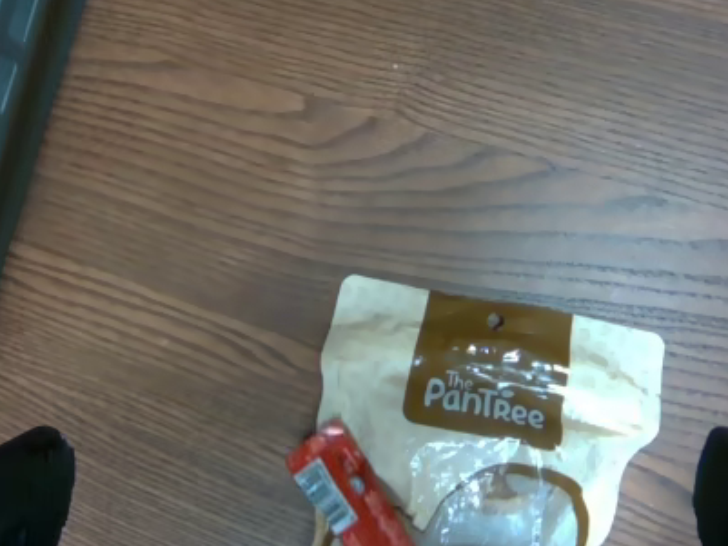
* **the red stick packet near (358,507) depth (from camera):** 10.8in.
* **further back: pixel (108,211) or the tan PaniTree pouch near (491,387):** Pixel (108,211).
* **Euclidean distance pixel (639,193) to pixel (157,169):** 9.9in.
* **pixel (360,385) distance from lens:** 11.5in.
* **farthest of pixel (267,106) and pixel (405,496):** Pixel (267,106).
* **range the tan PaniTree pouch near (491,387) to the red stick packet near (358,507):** 3.3in.
